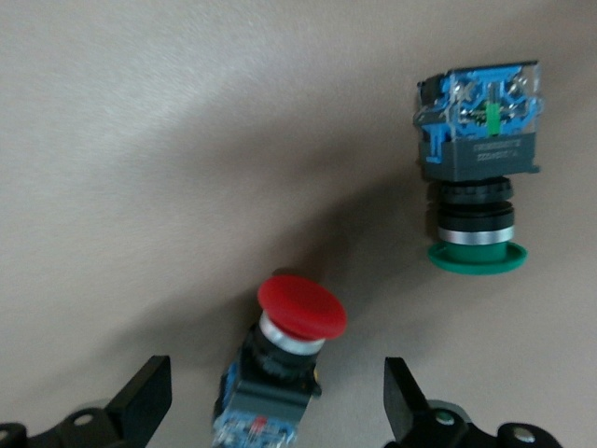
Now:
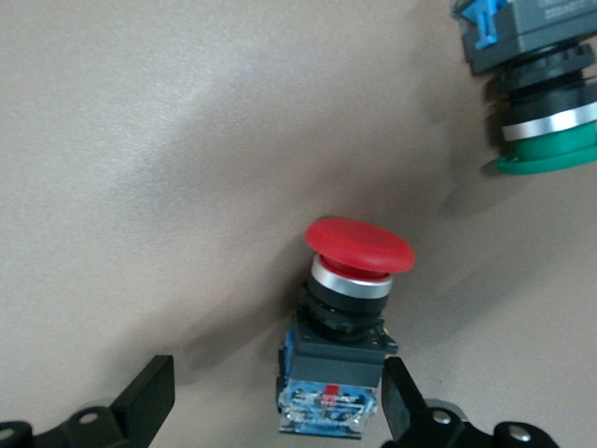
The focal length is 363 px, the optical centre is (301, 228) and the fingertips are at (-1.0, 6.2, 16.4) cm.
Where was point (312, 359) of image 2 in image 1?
[247, 395]
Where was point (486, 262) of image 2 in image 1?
[410, 325]
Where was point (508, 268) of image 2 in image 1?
[427, 332]
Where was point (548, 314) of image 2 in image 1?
[454, 372]
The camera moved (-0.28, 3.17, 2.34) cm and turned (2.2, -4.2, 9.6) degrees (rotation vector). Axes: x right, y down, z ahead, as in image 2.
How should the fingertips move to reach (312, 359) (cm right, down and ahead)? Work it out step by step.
Match in image 1: (247, 395)
Lens distortion: small
Corrected for the turn = (247, 395) rotated by (-2.2, 4.2, -9.6) degrees = (303, 416)
Parallax in y = 416 − 359 = 57 px
Pixels from centre = 416 − 228 = 188 px
Depth = (focal length × move down − pixels from centre × move ahead) / parallax = (363 × 3.17 − 188 × 2.34) / 57 = (1150.71 − 439.92) / 57 = 710.79 / 57 = 12.5 cm
Right of the camera = (x − centre x) × depth / focal length = (312 − 301) × 12.5 / 363 = 0.4 cm
Down from the camera = (y − centre y) × depth / focal length = (359 − 228) × 12.5 / 363 = 4.5 cm
From the fingertips = (right, down, depth) − fingertips = (0.4, 4.5, 12.5) − (-1.0, 6.2, 16.4) = (1.4, -1.7, -3.9) cm
Between the fingers? no
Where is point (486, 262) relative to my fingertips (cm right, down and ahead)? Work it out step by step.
Match in image 1: (410, 325)
Lens distortion: small
Corrected for the turn = (410, 325) rotated by (-2.2, 4.2, -9.6) degrees = (457, 320)
Parallax in y = 320 − 262 = 58 px
Pixels from centre = 320 − 228 = 92 px
Depth = (focal length × move down − pixels from centre × move ahead) / parallax = (363 × 3.17 − 92 × 2.34) / 58 = (1150.71 − 215.28) / 58 = 935.43 / 58 = 16.1 cm
Right of the camera = (x − centre x) × depth / focal length = (486 − 301) × 16.1 / 363 = 8.2 cm
Down from the camera = (y − centre y) × depth / focal length = (262 − 228) × 16.1 / 363 = 1.5 cm
From the fingertips = (right, down, depth) − fingertips = (8.2, 1.5, 16.1) − (-1.0, 6.2, 16.4) = (9.2, -4.7, -0.3) cm
Between the fingers? no
